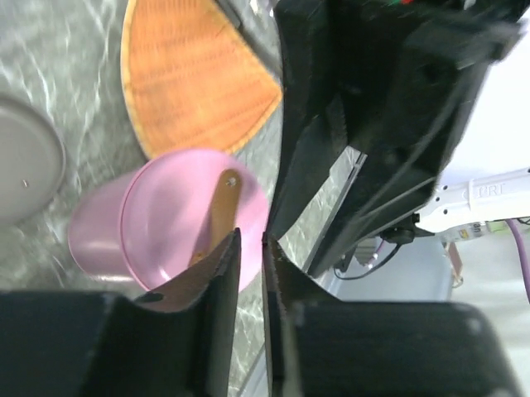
[INFO] the woven fan-shaped tray near x=199, y=90 sideways distance from gripper: left by 7.8 cm
[INFO] measured fingertip distance to the pink container near x=138, y=227: 7.5 cm
[INFO] the grey lid near x=31, y=149 horizontal offset from tool tip: left by 20.1 cm
[INFO] the brown strap near x=225, y=200 horizontal side vs hand: left
[INFO] gripper advance to level with the woven fan-shaped tray near x=199, y=90: 28.2 cm
